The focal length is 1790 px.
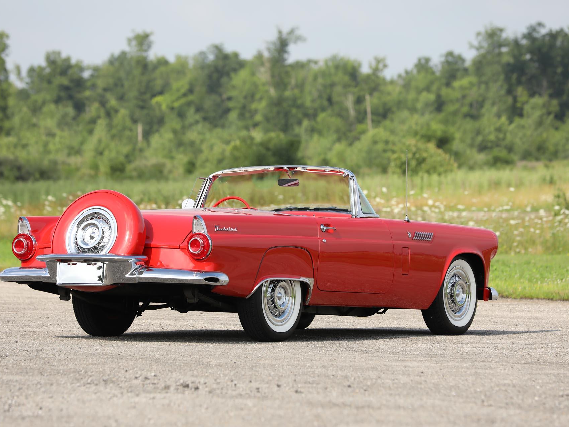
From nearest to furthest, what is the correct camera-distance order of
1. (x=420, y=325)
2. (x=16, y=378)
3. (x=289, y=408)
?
(x=289, y=408) < (x=16, y=378) < (x=420, y=325)

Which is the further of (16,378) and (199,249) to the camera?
(199,249)

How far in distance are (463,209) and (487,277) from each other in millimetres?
37347

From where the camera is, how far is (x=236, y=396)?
9.80 metres

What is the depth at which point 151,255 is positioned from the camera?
13978 mm

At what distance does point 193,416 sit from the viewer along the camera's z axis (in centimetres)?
872

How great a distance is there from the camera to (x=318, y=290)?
1540 centimetres

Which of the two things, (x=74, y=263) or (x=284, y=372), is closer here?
(x=284, y=372)

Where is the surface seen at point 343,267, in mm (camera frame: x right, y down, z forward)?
(514, 471, 15707)

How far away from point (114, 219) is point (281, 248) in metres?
1.46

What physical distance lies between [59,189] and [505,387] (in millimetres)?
67110

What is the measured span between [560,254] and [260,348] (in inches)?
1096

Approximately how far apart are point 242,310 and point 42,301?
473 inches

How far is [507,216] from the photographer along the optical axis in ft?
173

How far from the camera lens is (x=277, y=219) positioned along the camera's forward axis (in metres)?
14.8

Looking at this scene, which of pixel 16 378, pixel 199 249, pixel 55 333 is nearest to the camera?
pixel 16 378

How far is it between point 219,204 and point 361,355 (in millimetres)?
4371

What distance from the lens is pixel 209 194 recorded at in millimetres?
18011

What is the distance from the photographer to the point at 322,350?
14182mm

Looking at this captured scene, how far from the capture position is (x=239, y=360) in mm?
12623

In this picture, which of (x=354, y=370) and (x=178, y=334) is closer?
(x=354, y=370)

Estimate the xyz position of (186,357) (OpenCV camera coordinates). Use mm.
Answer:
(-704, 1039, 12925)

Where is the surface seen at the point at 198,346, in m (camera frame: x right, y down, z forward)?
(-0.70, 1.08, 14.58)
